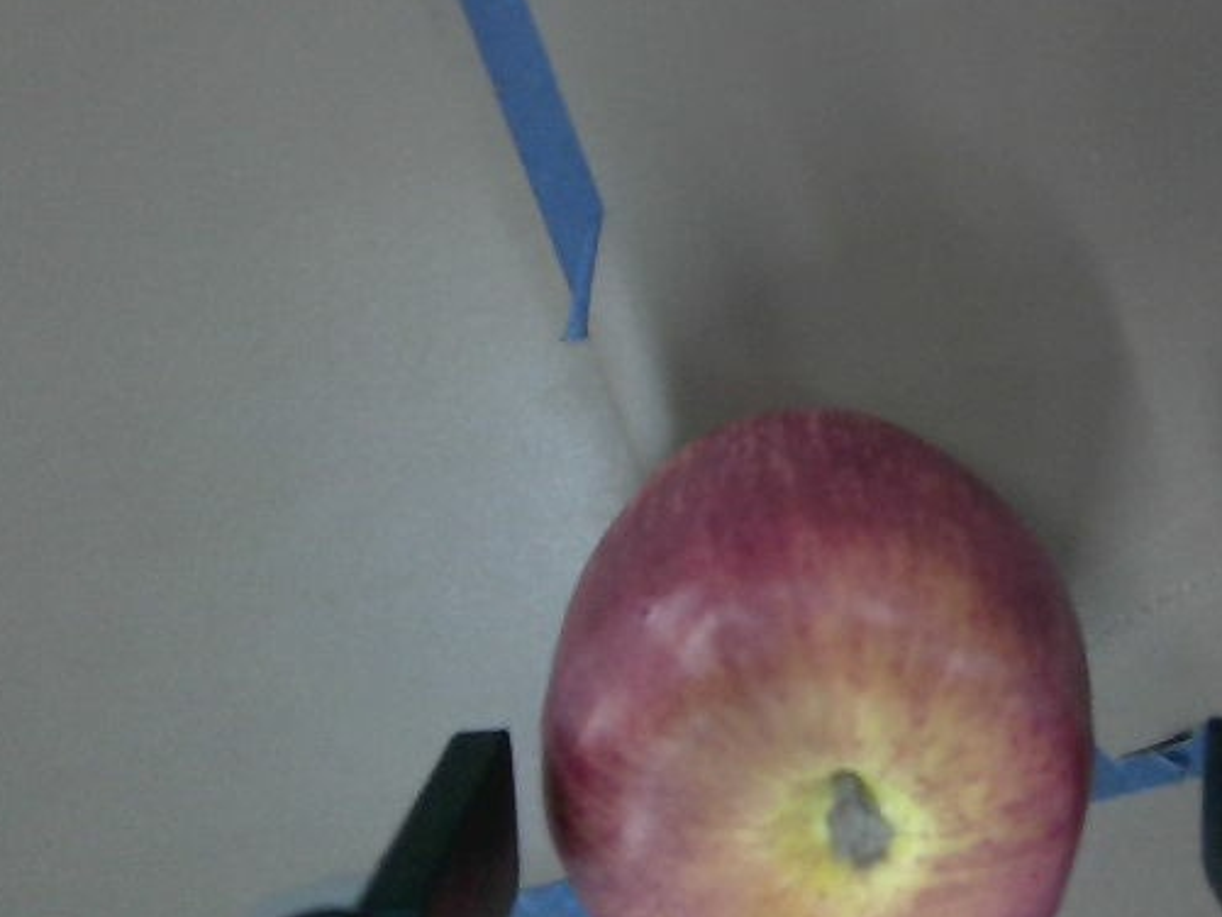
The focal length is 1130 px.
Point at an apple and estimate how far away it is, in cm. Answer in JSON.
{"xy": [815, 720], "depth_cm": 12.8}
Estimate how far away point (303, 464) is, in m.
0.192
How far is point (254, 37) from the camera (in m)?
0.175
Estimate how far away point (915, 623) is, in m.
0.129
